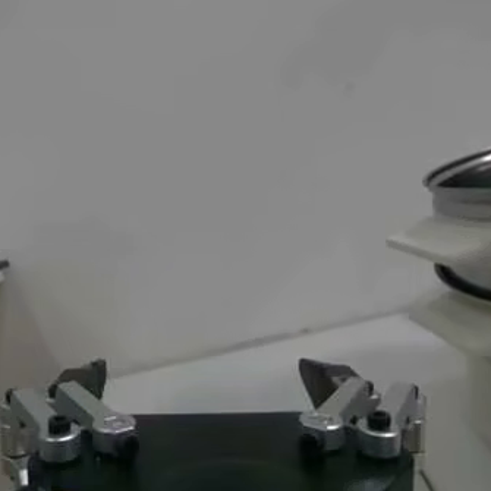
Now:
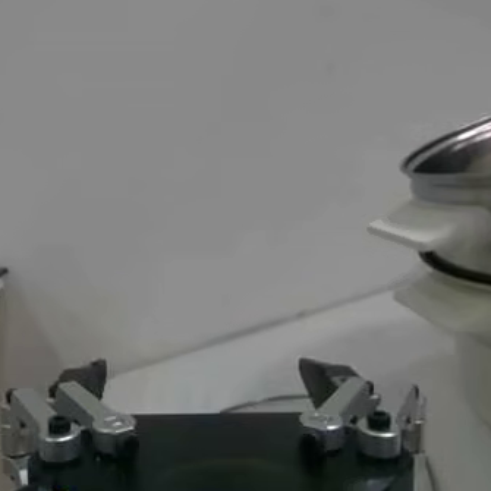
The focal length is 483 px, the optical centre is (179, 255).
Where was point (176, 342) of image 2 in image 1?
[174, 349]
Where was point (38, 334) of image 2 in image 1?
[35, 331]
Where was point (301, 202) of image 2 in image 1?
[311, 216]
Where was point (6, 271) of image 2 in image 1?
[7, 264]
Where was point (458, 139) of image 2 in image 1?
[484, 161]
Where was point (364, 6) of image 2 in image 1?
[389, 23]
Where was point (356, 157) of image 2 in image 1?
[371, 174]
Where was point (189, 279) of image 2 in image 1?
[193, 285]
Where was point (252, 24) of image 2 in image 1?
[276, 33]
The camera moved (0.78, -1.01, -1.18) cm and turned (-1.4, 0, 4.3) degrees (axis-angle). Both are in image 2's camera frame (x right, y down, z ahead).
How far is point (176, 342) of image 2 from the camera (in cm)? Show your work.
In image 1: (174, 349)
Lens distortion: small
With the camera's turn undone = (174, 349) rotated by (1.4, 0, -4.3) degrees = (181, 337)
Disparity in x = 181 - 176 = 5 px, too small to triangulate
Estimated depth ≈ 75.2 cm
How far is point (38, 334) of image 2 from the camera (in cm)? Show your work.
In image 1: (35, 331)
Lens distortion: small
With the camera's turn undone = (35, 331) rotated by (1.4, 0, -4.3) degrees = (41, 329)
Disparity in y = 329 - 334 = -5 px, too small to triangulate
Estimated depth ≈ 76.8 cm
